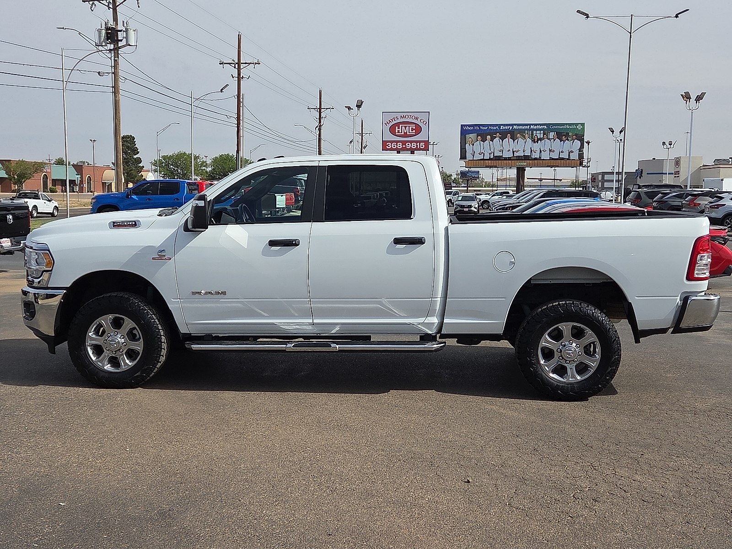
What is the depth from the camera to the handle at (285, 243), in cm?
674.4
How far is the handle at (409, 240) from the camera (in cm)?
663.3
